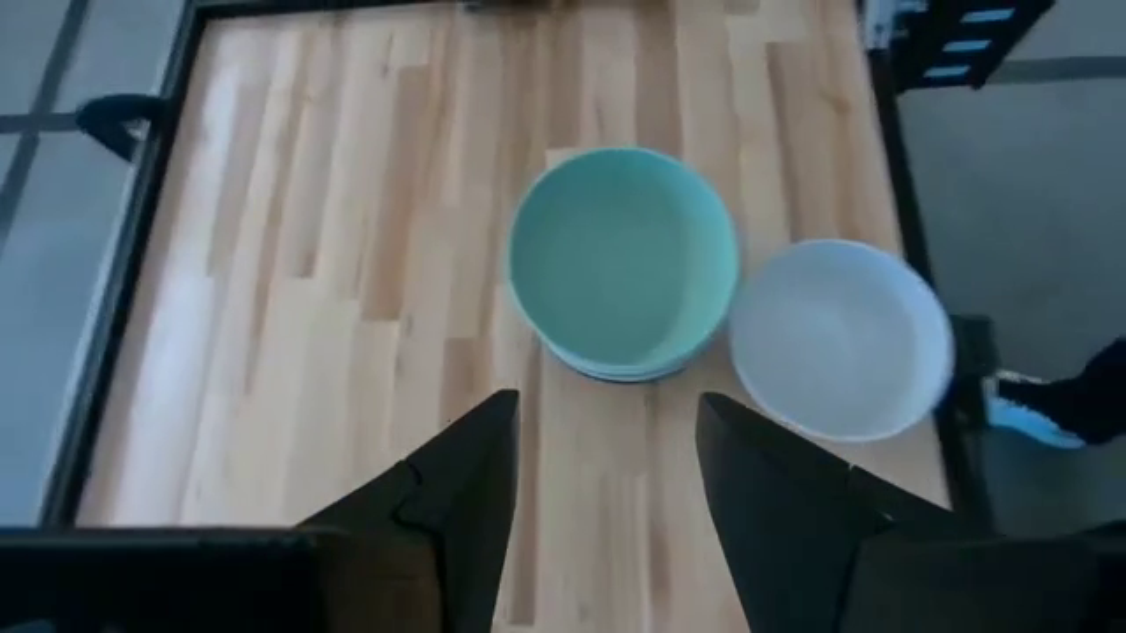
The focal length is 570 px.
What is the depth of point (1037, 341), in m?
1.273
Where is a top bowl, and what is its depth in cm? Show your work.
Position in the image: (623, 247)
Endpoints: (509, 262), (738, 262)
Size in the image = 738 - 509 = 229 px
Physical size ≈ 14.2 cm
Depth = focal length × physical size / size in the image = 570 × 14.2 / 229 = 35.3 cm
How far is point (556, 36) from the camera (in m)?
0.611
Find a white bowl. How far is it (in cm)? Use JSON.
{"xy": [841, 341], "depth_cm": 45.7}
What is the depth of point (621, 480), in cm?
46.4
